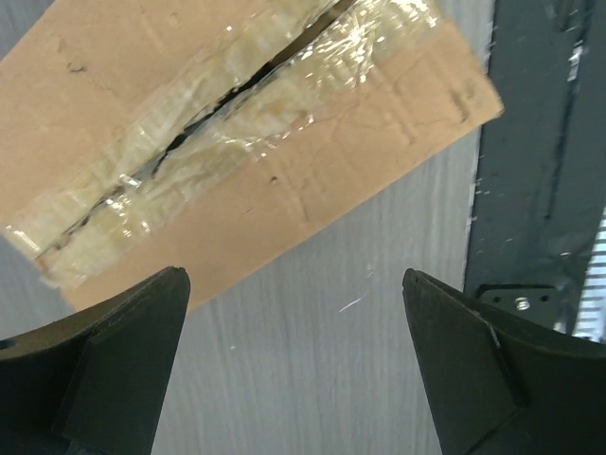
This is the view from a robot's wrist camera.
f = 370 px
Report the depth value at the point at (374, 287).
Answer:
33.6 centimetres
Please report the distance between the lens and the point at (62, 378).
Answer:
7.0 centimetres
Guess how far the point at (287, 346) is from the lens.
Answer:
36.6 centimetres
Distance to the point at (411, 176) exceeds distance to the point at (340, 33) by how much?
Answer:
12.7 centimetres
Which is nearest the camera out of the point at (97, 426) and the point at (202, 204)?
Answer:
the point at (97, 426)
